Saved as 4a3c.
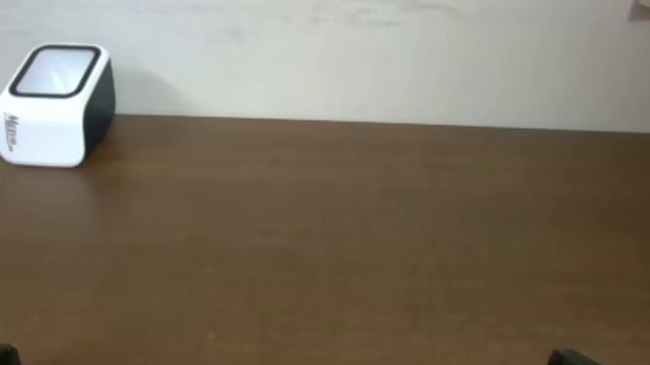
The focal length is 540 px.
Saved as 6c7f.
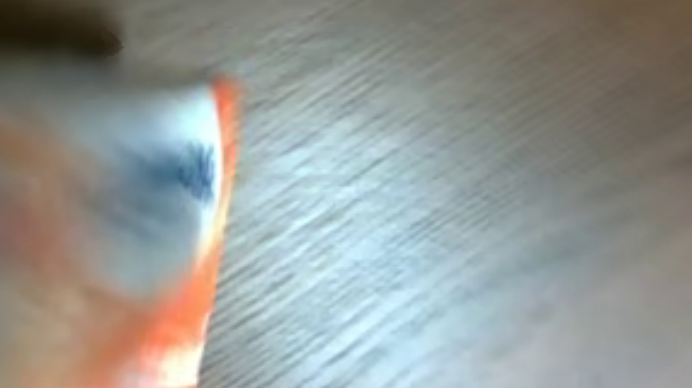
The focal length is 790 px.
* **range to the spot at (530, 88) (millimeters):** 191
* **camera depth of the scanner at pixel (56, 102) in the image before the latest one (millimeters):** 483
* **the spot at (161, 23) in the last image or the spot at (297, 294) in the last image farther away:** spot at (297, 294) in the last image
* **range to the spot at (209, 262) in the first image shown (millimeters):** 392
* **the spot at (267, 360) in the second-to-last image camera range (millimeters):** 315
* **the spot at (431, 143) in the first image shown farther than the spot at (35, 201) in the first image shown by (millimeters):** 143
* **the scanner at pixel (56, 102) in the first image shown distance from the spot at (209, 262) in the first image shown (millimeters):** 233
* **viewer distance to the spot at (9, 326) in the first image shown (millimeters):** 323
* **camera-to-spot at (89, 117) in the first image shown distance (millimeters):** 506
